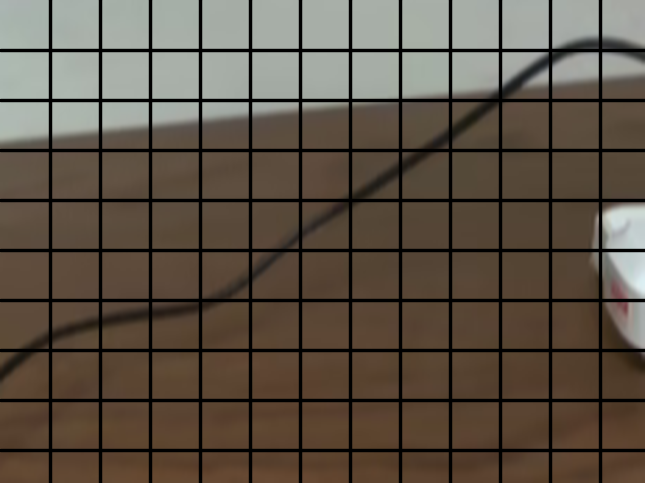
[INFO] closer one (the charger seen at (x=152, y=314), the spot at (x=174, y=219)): The charger seen at (x=152, y=314).
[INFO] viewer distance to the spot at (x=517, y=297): 16.5 in.
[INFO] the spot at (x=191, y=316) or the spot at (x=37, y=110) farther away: The spot at (x=37, y=110).
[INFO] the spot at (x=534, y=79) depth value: 24.5 in.
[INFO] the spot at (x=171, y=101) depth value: 24.2 in.
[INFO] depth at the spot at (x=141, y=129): 24.5 in.
